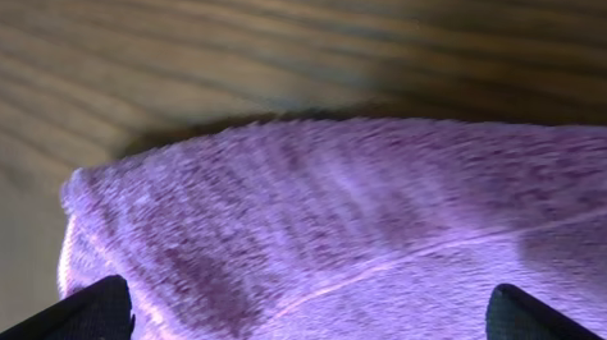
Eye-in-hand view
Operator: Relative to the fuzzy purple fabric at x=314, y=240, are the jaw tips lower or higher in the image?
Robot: lower
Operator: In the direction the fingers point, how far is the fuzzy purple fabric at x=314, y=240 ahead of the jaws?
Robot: 30 mm
